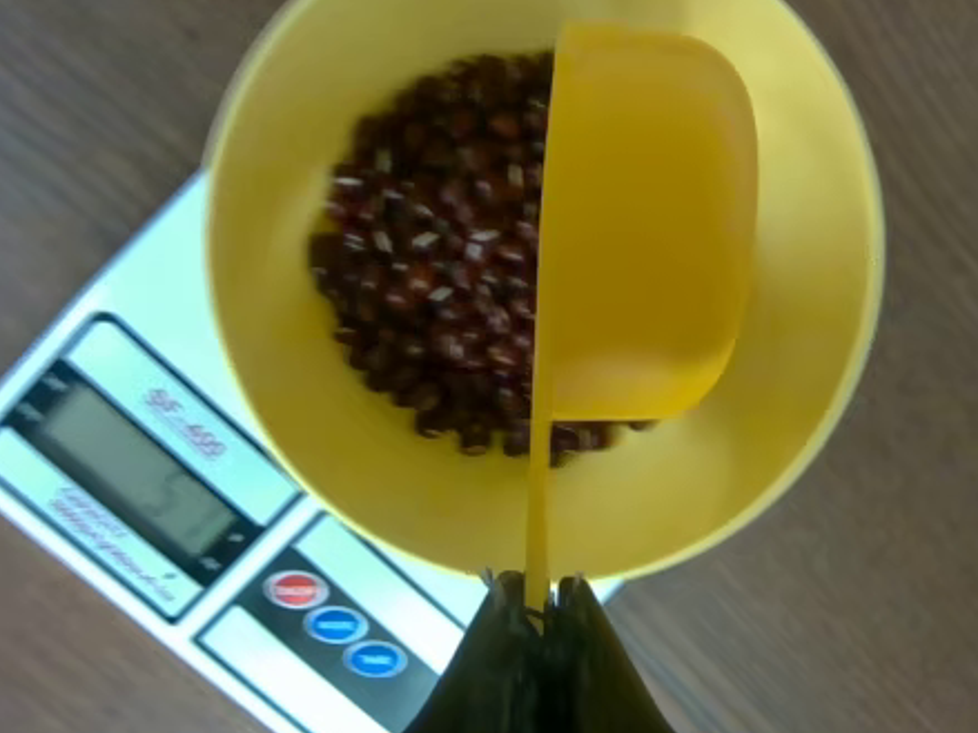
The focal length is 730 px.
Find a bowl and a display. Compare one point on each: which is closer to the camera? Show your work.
Bowl: pixel (406, 10), depth ~ 13.4 cm
Display: pixel (134, 468), depth ~ 18.5 cm
Compare the depths: 13.4 < 18.5
Closer: bowl
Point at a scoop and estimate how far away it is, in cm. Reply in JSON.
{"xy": [649, 170], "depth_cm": 9.6}
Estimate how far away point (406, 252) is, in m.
0.156
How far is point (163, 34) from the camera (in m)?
0.194
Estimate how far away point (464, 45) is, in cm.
15.4
